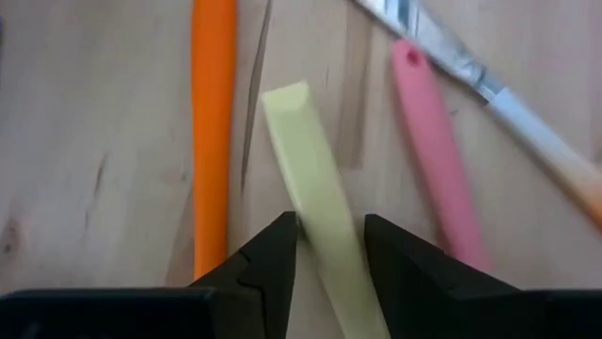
If I'm looking into the lens and want the pale yellow handle at 315,197 moved next to the metal blade, do I move it to my left or right? -> left
If paint floods the photo upward from the bottom, does the orange handle at 214,122 stay clear of it longer than the metal blade? -> no
Seen by the camera, which item is not farther right, the pink handle at 434,141 or the pale yellow handle at 315,197? -> the pale yellow handle
Which side of the metal blade is its far side from the gripper, left or right, as the camera sees it? -> right
If you removed whichever of the orange handle at 214,122 or the pink handle at 434,141 is further left in the image, which would remain? -> the pink handle
